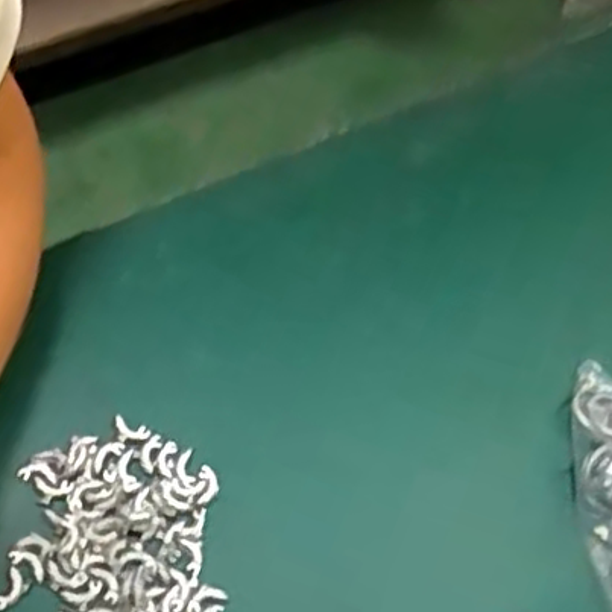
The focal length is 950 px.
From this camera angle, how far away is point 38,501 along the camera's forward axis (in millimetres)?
322

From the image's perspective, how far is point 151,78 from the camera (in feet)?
3.979

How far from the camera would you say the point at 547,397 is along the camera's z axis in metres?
0.378

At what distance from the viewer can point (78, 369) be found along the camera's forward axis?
13.75 inches

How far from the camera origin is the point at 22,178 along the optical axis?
0.316 meters

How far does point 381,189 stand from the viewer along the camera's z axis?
399 millimetres

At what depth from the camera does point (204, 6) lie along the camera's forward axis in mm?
1122

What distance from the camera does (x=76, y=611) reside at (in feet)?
1.011

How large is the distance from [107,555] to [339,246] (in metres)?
0.153

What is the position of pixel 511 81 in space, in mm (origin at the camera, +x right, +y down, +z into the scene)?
(87, -98, 442)

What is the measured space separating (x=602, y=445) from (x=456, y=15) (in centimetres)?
109.4

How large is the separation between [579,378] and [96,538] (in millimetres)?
191

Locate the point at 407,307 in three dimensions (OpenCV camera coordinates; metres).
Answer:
(0.039, 0.001, 0.388)

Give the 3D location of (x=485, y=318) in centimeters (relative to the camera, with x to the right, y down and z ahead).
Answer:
(6.9, 0.5, 39.0)

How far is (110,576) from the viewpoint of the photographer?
1.032 feet
